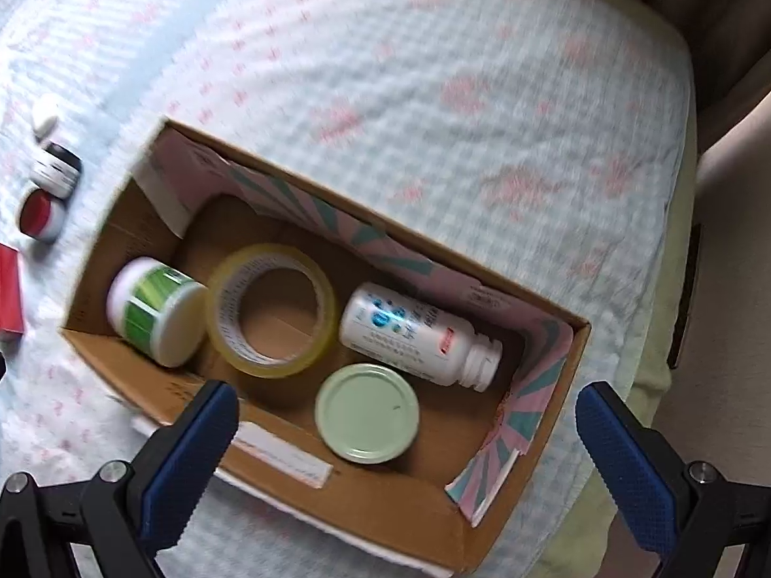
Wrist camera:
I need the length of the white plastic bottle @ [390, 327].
Roughly 4.2 in.
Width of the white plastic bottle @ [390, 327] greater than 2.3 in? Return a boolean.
False
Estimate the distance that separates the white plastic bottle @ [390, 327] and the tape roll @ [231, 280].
Roughly 4.8 in.
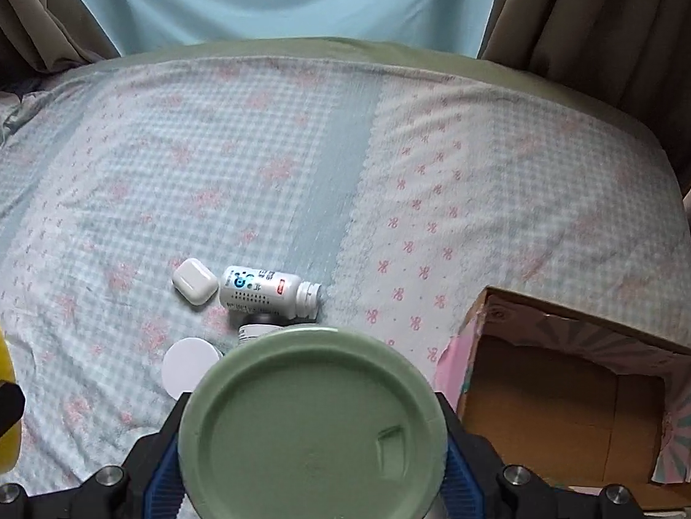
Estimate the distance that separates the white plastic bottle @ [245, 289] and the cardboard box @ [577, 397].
Roughly 15.3 in.
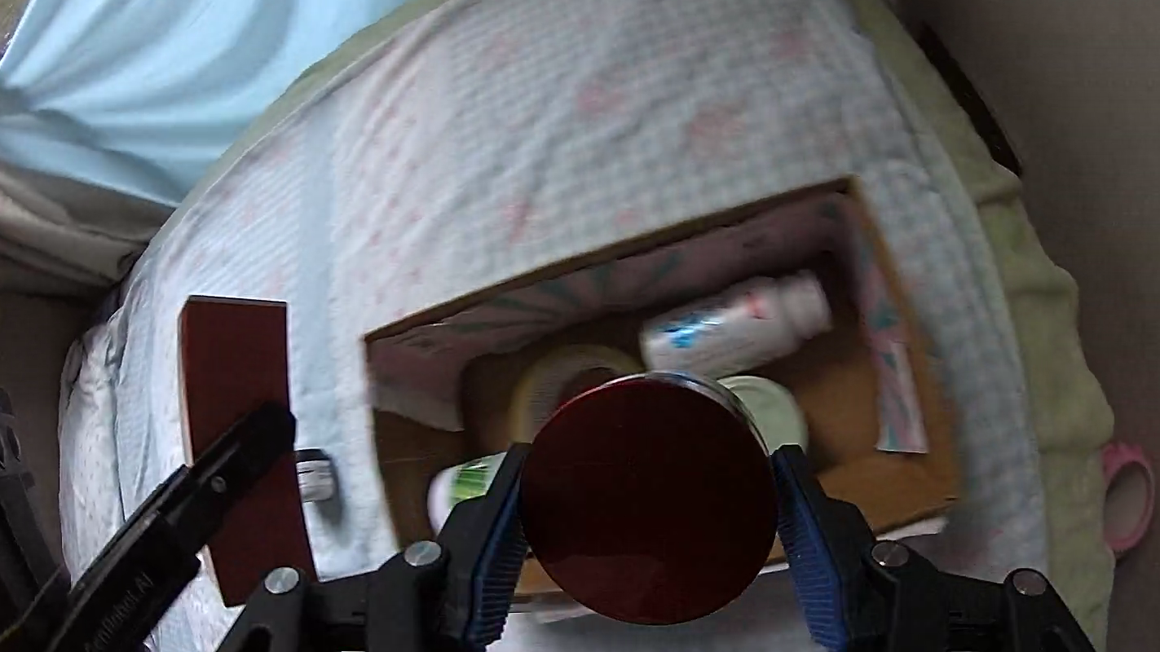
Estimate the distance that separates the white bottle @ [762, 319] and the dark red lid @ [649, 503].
Roughly 7.6 in.
